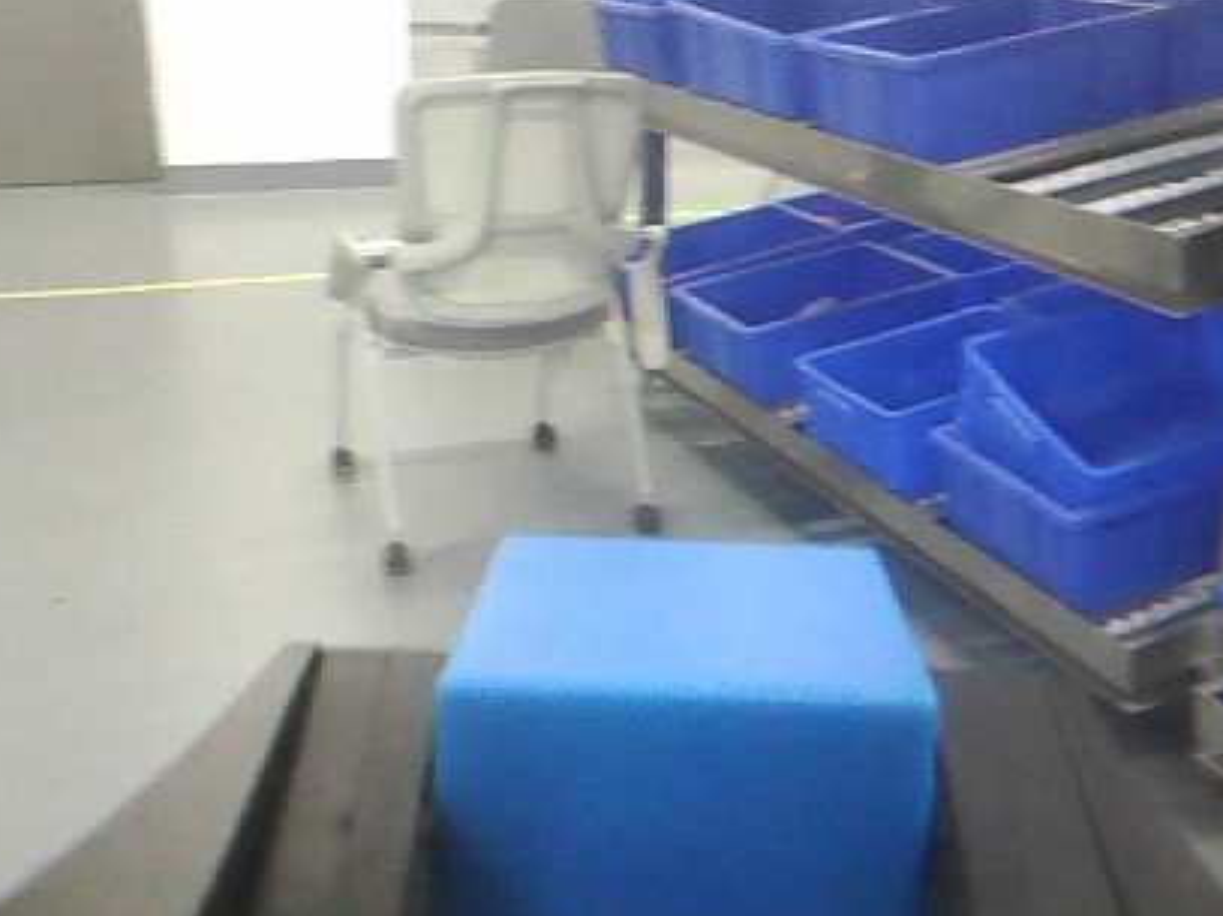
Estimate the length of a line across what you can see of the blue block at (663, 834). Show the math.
Real size: about 3.0 cm
Endpoints: (443, 825), (926, 846)
Apparent size = sqrt((926 - 443)^2 + (846 - 825)^2) = 483 px
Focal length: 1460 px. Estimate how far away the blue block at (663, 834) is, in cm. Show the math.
Depth = focal length * real size / apparent size = 1460 * 3.0 / 483 = 9.1 cm
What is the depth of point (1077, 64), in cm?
184.7
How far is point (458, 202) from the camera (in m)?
2.53
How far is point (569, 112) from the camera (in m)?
2.54
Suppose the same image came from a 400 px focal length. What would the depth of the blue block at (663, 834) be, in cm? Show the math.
Depth = focal length * real size / apparent size = 400 * 3.0 / 483 = 2.5 cm
